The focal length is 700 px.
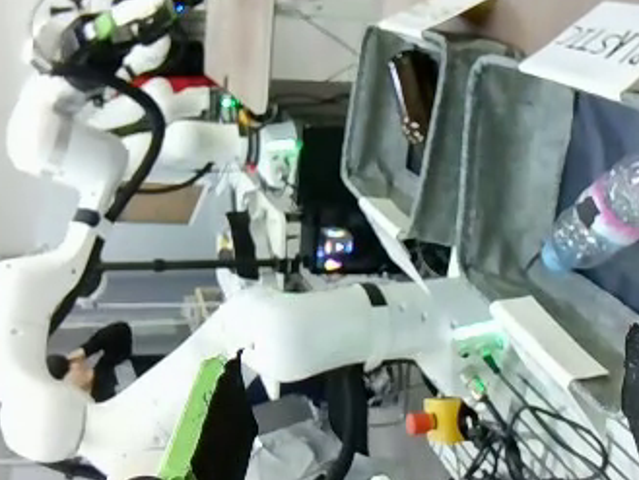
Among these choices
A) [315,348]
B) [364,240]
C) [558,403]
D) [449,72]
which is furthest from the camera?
[364,240]

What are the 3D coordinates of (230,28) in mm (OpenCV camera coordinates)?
(-307, -695, 2275)

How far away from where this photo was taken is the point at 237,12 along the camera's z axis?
7.180 ft

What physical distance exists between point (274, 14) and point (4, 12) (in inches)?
170.22

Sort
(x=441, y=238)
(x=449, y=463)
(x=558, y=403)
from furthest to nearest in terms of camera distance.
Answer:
(x=449, y=463) → (x=558, y=403) → (x=441, y=238)

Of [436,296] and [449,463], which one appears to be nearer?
[436,296]

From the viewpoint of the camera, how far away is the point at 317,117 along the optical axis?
2072 millimetres

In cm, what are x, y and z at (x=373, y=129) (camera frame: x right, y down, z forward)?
(7.3, -15.1, 96.3)

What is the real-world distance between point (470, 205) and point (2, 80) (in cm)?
558.4

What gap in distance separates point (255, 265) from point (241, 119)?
439mm

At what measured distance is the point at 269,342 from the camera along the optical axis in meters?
0.926

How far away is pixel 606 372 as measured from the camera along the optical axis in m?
0.510

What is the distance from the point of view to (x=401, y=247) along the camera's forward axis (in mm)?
805

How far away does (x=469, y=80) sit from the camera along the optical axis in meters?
0.680

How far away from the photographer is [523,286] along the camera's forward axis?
2.165 ft

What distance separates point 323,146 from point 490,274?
1394mm

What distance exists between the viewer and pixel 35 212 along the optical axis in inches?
227.52

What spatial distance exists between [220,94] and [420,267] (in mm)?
1808

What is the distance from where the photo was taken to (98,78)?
0.915 meters

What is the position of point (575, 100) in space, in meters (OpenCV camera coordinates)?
(0.232, -0.127, 0.607)

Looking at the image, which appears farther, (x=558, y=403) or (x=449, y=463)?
(x=449, y=463)

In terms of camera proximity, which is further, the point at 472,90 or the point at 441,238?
the point at 441,238

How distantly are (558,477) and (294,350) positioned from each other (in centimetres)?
39.5
